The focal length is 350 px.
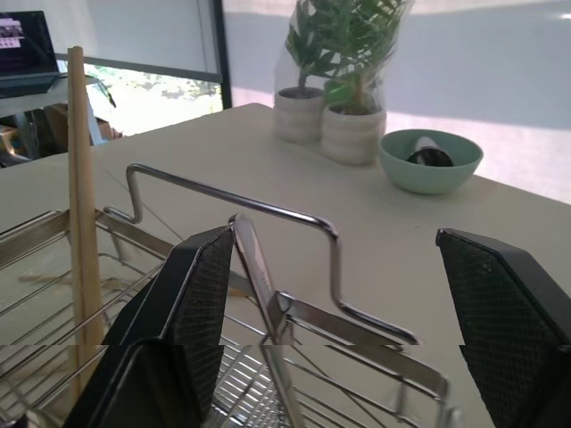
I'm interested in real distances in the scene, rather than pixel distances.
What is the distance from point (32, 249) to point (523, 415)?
220 millimetres

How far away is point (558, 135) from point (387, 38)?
0.334 meters

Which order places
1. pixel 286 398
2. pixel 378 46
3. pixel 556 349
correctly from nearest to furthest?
pixel 556 349
pixel 286 398
pixel 378 46

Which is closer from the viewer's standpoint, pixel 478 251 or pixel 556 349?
pixel 556 349

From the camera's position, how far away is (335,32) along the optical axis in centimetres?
49.1

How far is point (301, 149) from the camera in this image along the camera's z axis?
24.10 inches

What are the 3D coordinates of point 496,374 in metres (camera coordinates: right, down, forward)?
(0.044, 0.032, 0.070)

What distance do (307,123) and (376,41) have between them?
0.160 m

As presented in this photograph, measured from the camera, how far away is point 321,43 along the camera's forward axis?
0.510 metres

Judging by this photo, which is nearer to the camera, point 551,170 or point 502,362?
point 502,362

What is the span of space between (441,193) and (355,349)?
36.8 cm

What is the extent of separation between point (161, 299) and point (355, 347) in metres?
0.106

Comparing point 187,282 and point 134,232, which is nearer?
point 187,282

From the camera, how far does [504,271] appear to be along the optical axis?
0.228ft

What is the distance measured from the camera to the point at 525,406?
6.2 centimetres

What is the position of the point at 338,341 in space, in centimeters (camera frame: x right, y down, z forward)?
(2.4, 5.4, 14.9)

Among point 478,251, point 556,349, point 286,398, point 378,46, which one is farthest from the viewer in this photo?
point 378,46

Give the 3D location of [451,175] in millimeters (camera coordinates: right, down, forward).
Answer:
(215, -49, 442)

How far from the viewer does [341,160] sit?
55.2cm

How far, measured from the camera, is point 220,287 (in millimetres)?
85

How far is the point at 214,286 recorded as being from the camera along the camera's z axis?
0.263 feet

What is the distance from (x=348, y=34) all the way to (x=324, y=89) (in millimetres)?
89

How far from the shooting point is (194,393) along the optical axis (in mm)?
65
